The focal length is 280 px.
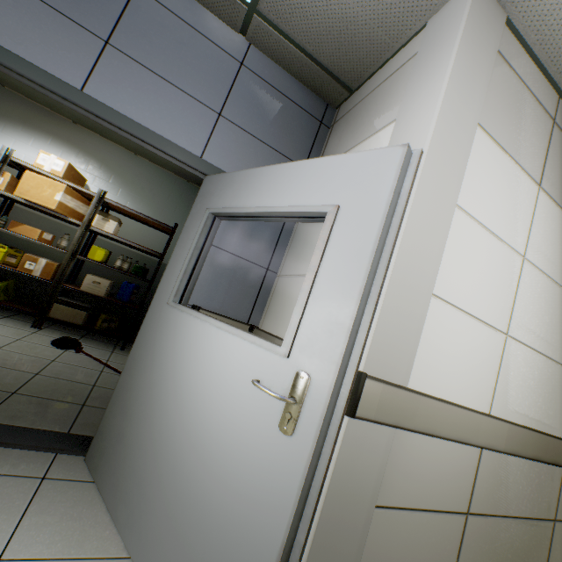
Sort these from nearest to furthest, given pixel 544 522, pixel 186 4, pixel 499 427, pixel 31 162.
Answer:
pixel 499 427, pixel 544 522, pixel 186 4, pixel 31 162

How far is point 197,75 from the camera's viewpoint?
213 centimetres

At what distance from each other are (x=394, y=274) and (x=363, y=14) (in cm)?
181

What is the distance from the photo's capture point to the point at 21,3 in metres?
1.70

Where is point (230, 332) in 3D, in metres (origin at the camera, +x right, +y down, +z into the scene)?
(-0.24, 0.24, 1.33)

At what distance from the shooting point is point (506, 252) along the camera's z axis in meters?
1.66

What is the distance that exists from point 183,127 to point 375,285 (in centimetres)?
189

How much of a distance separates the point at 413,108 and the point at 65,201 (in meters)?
4.74

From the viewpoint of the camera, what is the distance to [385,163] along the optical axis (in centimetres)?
114

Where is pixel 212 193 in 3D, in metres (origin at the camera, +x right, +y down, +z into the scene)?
(-0.46, -0.59, 1.90)

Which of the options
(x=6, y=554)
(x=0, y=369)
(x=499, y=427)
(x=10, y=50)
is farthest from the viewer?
(x=0, y=369)

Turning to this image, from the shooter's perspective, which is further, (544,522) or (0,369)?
(0,369)

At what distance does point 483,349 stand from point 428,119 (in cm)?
126

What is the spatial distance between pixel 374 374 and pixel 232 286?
1.36 m

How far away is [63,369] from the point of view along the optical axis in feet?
9.98

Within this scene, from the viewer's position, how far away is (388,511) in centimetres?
128

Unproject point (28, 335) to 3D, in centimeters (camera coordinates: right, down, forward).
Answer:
(-330, 72, 368)

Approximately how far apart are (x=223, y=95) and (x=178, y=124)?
452 millimetres

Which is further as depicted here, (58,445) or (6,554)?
(58,445)

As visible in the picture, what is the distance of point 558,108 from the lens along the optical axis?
1.92m

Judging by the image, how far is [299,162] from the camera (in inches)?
57.9

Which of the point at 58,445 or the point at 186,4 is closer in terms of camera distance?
the point at 58,445

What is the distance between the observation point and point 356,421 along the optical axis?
1.16 m
